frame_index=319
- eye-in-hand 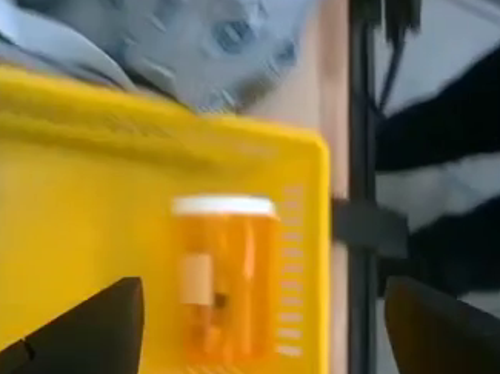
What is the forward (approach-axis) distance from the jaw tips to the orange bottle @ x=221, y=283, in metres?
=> about 0.091 m
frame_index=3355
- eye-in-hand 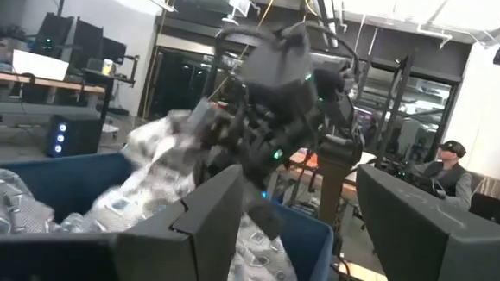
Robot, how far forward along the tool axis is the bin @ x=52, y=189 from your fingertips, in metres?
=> about 0.231 m
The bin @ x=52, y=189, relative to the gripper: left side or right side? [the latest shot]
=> left
